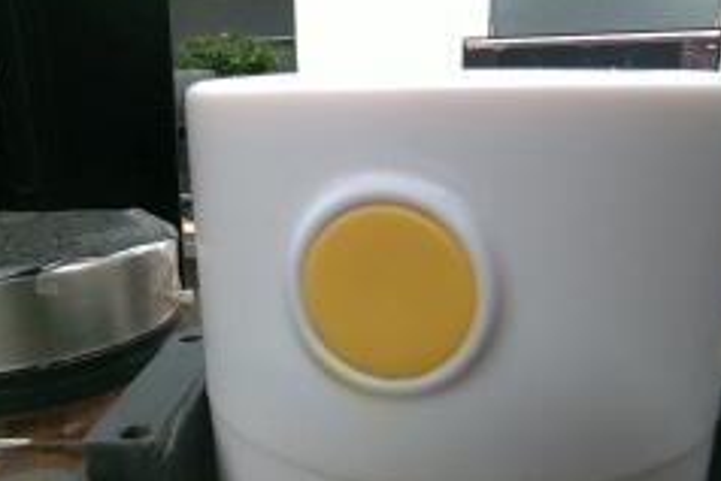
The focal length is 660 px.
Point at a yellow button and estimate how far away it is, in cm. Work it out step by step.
Pixel: (386, 270)
Opposite edges: (389, 204), (389, 376)
Apparent size = 376 - 204 = 172 px
Real size: about 1.6 cm
Depth = focal length * real size / apparent size = 660 * 1.6 / 172 = 6.1 cm
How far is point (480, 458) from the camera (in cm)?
6.2
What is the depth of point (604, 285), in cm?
5.8
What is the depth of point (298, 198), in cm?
5.9
